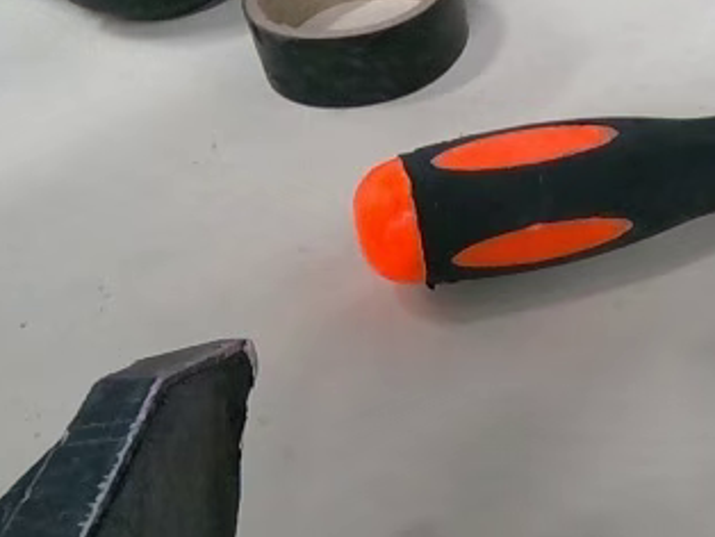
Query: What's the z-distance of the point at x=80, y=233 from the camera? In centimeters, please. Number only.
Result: 19.1
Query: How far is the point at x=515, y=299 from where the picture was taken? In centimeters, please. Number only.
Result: 15.6
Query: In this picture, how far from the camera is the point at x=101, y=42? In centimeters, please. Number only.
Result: 24.2
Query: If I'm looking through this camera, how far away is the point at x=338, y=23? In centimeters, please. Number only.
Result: 22.4
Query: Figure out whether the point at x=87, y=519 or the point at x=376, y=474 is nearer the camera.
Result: point at x=87, y=519
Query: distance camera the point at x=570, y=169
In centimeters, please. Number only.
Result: 15.0
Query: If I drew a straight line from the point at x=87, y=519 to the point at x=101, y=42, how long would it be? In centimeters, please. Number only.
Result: 19.9
